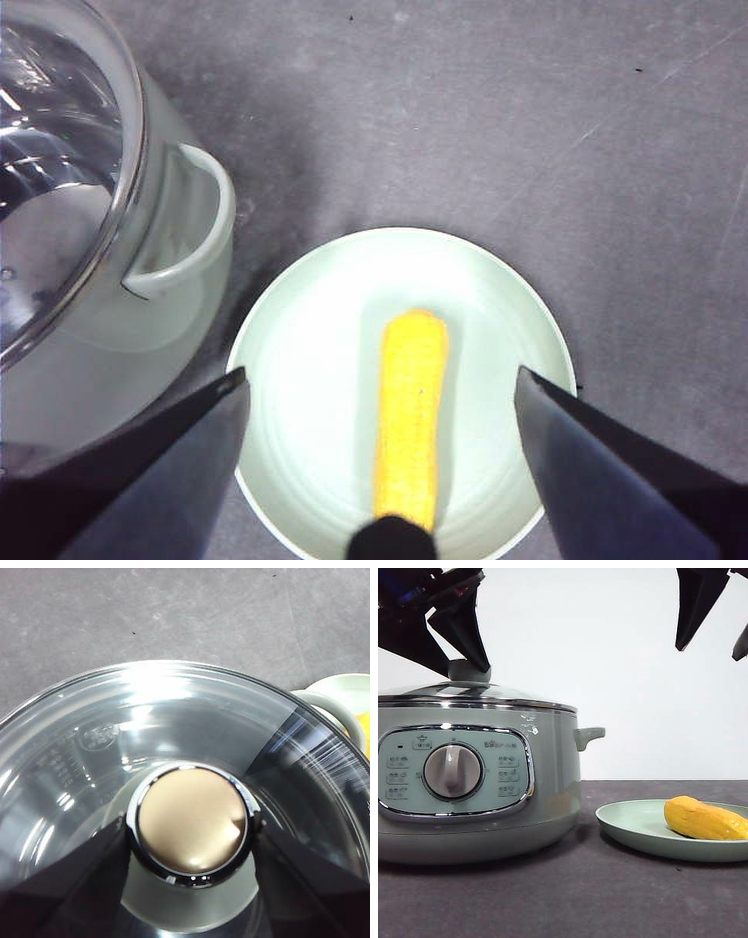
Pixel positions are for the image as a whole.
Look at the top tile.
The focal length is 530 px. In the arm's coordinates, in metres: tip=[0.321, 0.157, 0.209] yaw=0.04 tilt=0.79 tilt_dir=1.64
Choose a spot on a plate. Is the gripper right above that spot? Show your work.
Plate: at (306, 374)
Spot straight below the gripper: (389, 448)
Error right in the image ≈ -0.052 m
Error up in the image ≈ 0.047 m
Image right, in the arm's axes = (cos(yaw), sin(yaw)) = (cos(0.04), sin(0.04)) = (0.999, 0.040)
Image up, in the arm's axes = (-sin(yaw), cos(yaw)) = (-0.040, 0.999)
Move = error right · image right + error up · image up = -0.052 · (0.999, 0.040) + 0.047 · (-0.040, 0.999) = (-0.054, 0.045) m
New position = tip + move = (0.321, 0.157) + (-0.054, 0.045) = (0.267, 0.202) m
Distance to move = √((-0.054)² + 0.045²) = 0.070 m
Lined up (within 0.02 m)? 0.070 ≥ 0.02, so no
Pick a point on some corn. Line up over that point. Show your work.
Corn: at (409, 408)
Spot straight below the gripper: (389, 448)
Error right in the image ≈ 0.012 m
Error up in the image ≈ 0.021 m
Image right, in the arm's axes = (cos(yaw), sin(yaw)) = (cos(0.04), sin(0.04)) = (0.999, 0.040)
Image up, in the arm's axes = (-sin(yaw), cos(yaw)) = (-0.040, 0.999)
Move = error right · image right + error up · image up = 0.012 · (0.999, 0.040) + 0.021 · (-0.040, 0.999) = (0.011, 0.021) m
New position = tip + move = (0.321, 0.157) + (0.011, 0.021) = (0.332, 0.178) m
Distance to move = √(0.011² + 0.021²) = 0.024 m
Lined up before moving (within 0.02 m)? 0.024 ≥ 0.02, so no
